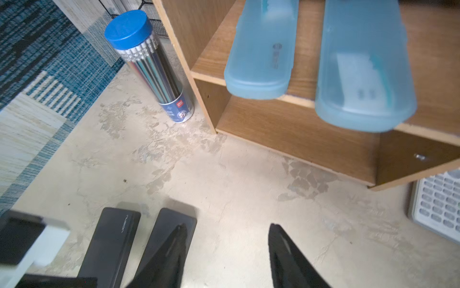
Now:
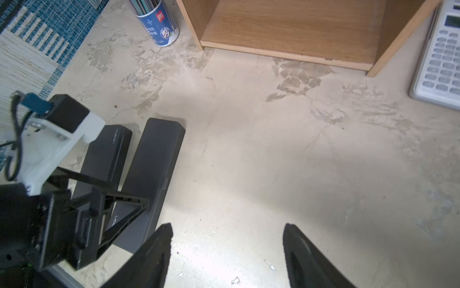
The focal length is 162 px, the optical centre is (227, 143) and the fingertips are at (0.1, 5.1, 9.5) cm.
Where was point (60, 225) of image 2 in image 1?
out of view
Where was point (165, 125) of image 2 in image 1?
[179, 220]
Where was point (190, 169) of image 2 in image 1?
[201, 268]
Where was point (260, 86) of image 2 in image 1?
[271, 183]
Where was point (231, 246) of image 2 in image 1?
out of view
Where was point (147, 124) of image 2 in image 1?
[160, 214]
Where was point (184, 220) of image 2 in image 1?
out of view
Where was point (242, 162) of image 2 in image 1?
[255, 269]
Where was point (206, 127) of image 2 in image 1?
[218, 221]
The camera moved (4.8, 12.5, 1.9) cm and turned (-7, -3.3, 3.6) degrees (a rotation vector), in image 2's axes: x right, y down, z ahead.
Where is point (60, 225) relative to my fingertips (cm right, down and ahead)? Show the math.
Match in image 1: out of view, so can't triangulate
Depth by eye: about 14.3 cm
Right of the camera: about -14.9 cm
Down from the camera: about 6.8 cm
From the fingertips = (right, down, depth) - fingertips = (-14.9, 6.8, 14.3) - (0.1, 5.1, 9.5) = (-15.0, 1.7, 4.8) cm
Is that point where the fingertips would close? no
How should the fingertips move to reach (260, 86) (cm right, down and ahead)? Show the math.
Match in image 1: (271, 183)
Lens distortion: small, but non-square pixels can throw off triangulation
Depth by eye: about 29.8 cm
Right of the camera: about 6.1 cm
Down from the camera: about -9.7 cm
From the fingertips = (right, down, depth) - fingertips = (6.1, -9.7, 29.8) - (0.1, 5.1, 9.5) = (6.0, -14.8, 20.3) cm
Is that point where the fingertips would close? no
